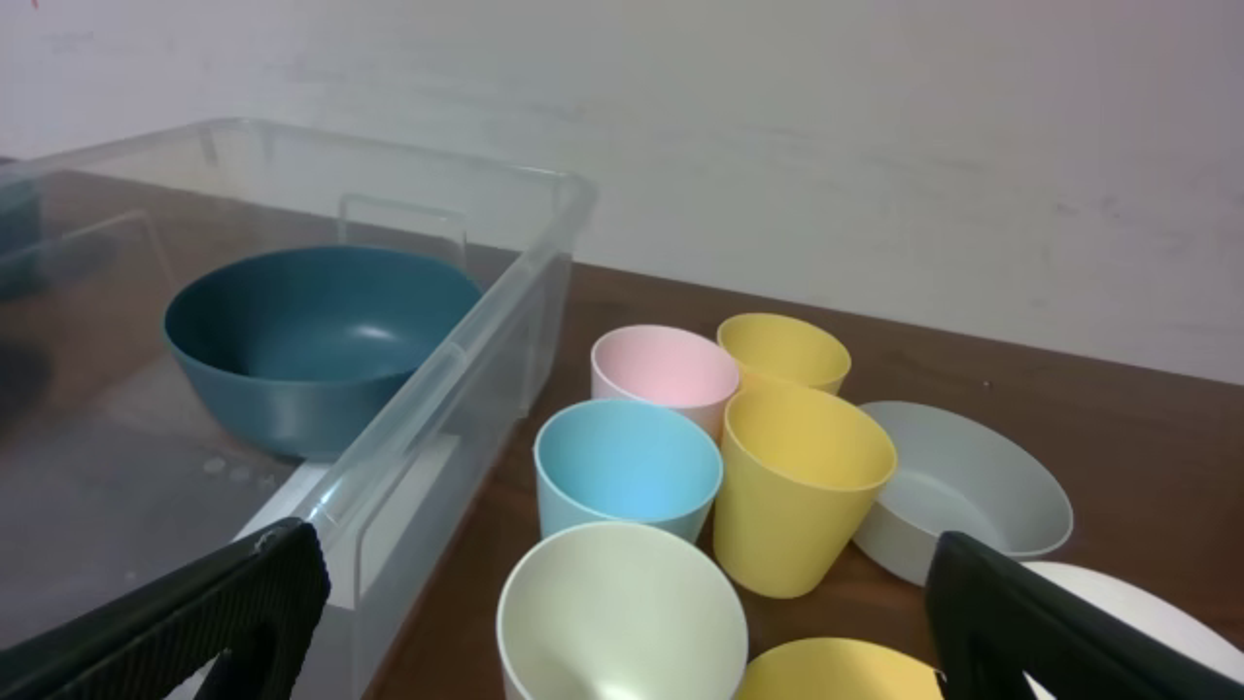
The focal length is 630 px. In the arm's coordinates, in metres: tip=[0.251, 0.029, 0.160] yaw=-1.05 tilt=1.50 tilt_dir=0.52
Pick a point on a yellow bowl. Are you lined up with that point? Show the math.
Yellow bowl: pixel (823, 667)
Where the gripper would land if lowered vertically: below the image
Offset right in the image ≈ 0.086 m
Offset up in the image ≈ 0.081 m
Image right, in the arm's axes = (cos(yaw), sin(yaw)) = (cos(-1.05), sin(-1.05)) = (0.498, -0.867)
Image up, in the arm's axes = (-sin(yaw), cos(yaw)) = (0.867, 0.498)
Move = offset right × image right + offset up × image up = 0.086 × (0.498, -0.867) + 0.081 × (0.867, 0.498) = (0.113, -0.034) m
Goal = tip + move = (0.251, 0.029) + (0.113, -0.034) = (0.364, -0.005) m
Distance to move = √(0.113² + (-0.034)²) = 0.118 m
Lined up (within 0.02 m)? 0.118 ≥ 0.02, so no
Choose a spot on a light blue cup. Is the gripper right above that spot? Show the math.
Light blue cup: pixel (628, 457)
Where the gripper would land if lowered vertically: below the image
Offset right in the image ≈ 0.013 m
Offset up in the image ≈ 0.169 m
Image right, in the arm's axes = (cos(yaw), sin(yaw)) = (cos(-1.05), sin(-1.05)) = (0.498, -0.867)
Image up, in the arm's axes = (-sin(yaw), cos(yaw)) = (0.867, 0.498)
Move = offset right × image right + offset up × image up = 0.013 × (0.498, -0.867) + 0.169 × (0.867, 0.498) = (0.153, 0.073) m
Goal = tip + move = (0.251, 0.029) + (0.153, 0.073) = (0.404, 0.102) m
Distance to move = √(0.153² + 0.073²) = 0.170 m
Lined up (within 0.02 m)? 0.170 ≥ 0.02, so no
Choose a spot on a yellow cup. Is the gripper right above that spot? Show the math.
Yellow cup: pixel (805, 446)
Where the gripper would land if lowered vertically: below the image
Offset right in the image ≈ 0.104 m
Offset up in the image ≈ 0.193 m
Image right, in the arm's axes = (cos(yaw), sin(yaw)) = (cos(-1.05), sin(-1.05)) = (0.498, -0.867)
Image up, in the arm's axes = (-sin(yaw), cos(yaw)) = (0.867, 0.498)
Move = offset right × image right + offset up × image up = 0.104 × (0.498, -0.867) + 0.193 × (0.867, 0.498) = (0.219, 0.006) m
Goal = tip + move = (0.251, 0.029) + (0.219, 0.006) = (0.470, 0.035) m
Distance to move = √(0.219² + 0.006²) = 0.219 m
Lined up (within 0.02 m)? 0.219 ≥ 0.02, so no
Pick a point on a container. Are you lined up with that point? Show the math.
Container: pixel (137, 485)
Where the gripper would land if lowered vertically: below the image
Offset right in the image ≈ -0.231 m
Offset up in the image ≈ 0.174 m
Image right, in the arm's axes = (cos(yaw), sin(yaw)) = (cos(-1.05), sin(-1.05)) = (0.498, -0.867)
Image up, in the arm's axes = (-sin(yaw), cos(yaw)) = (0.867, 0.498)
Move = offset right × image right + offset up × image up = -0.231 × (0.498, -0.867) + 0.174 × (0.867, 0.498) = (0.036, 0.287) m
Goal = tip + move = (0.251, 0.029) + (0.036, 0.287) = (0.287, 0.316) m
Distance to move = √(0.036² + 0.287²) = 0.289 m
Lined up (within 0.02 m)? 0.289 ≥ 0.02, so no
